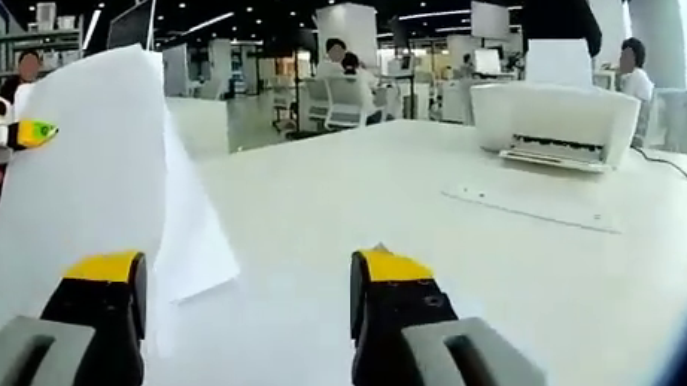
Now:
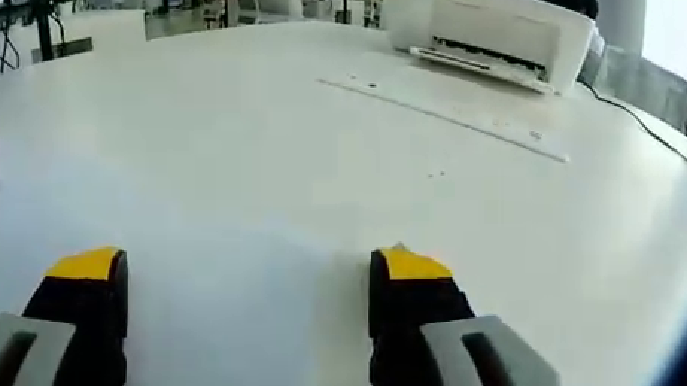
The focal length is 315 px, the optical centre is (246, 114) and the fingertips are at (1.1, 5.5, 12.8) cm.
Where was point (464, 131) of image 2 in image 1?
[547, 225]
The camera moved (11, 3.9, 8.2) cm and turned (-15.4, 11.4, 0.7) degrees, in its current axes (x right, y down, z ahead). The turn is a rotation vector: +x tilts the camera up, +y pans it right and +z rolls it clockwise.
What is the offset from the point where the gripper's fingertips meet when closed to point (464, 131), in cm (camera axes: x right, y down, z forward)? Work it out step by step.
Match in image 1: (547, 225)
Lens distortion: too large to triangulate
Depth by eye ≈ 23.8 cm
Right of the camera ≈ 19.9 cm
Down from the camera ≈ 1.6 cm
Offset = (right, down, depth) − fingertips = (19.9, 1.6, 23.8) − (1.1, 5.5, 12.8) = (18.8, -3.9, 11.0) cm
If I closed now, would that point be between the fingertips? no
